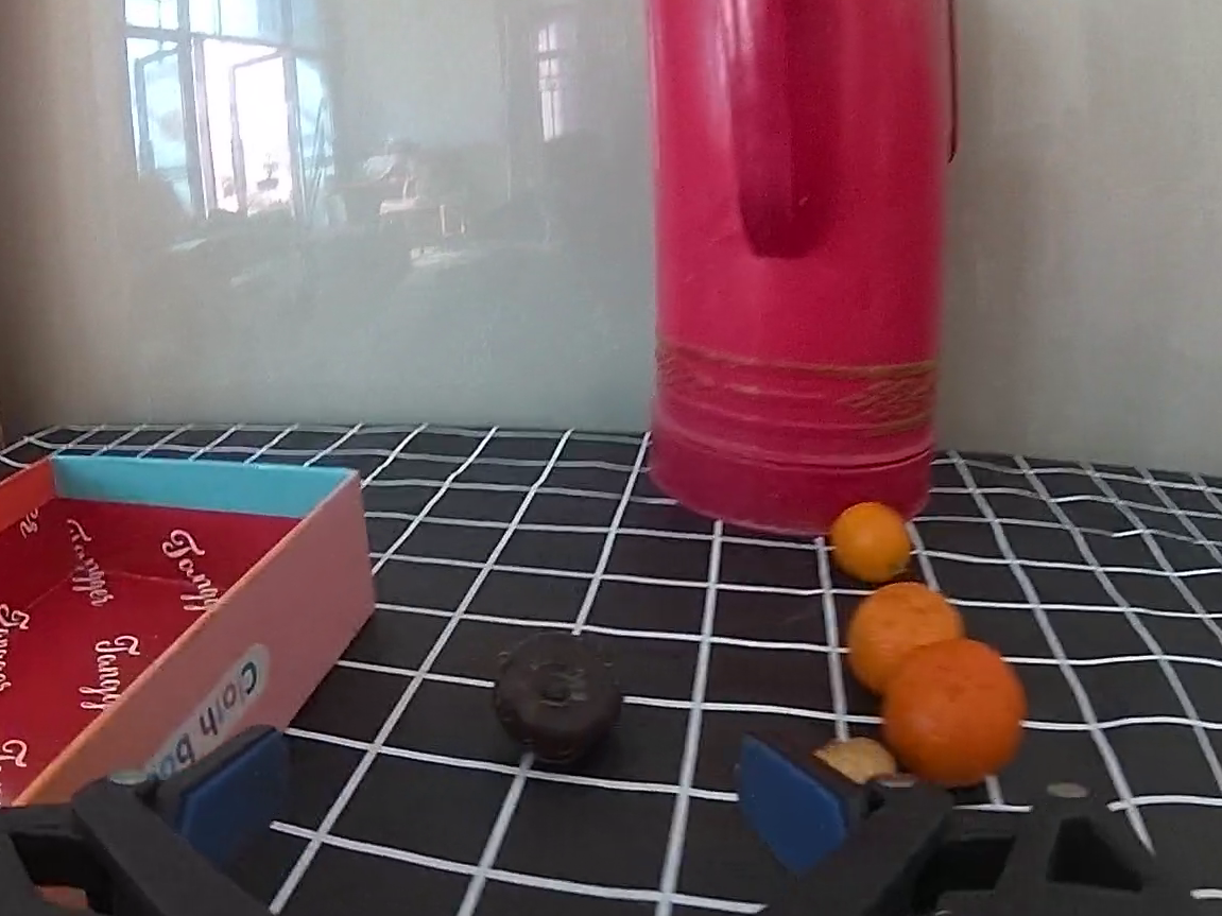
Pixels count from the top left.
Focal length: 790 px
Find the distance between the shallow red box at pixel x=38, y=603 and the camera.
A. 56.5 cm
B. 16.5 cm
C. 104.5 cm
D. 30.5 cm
D

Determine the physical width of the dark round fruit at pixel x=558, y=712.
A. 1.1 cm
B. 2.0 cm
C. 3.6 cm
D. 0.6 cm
C

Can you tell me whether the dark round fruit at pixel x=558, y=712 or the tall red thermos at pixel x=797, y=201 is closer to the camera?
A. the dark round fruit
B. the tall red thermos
A

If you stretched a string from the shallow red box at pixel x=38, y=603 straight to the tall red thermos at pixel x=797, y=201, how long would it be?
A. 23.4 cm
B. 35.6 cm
B

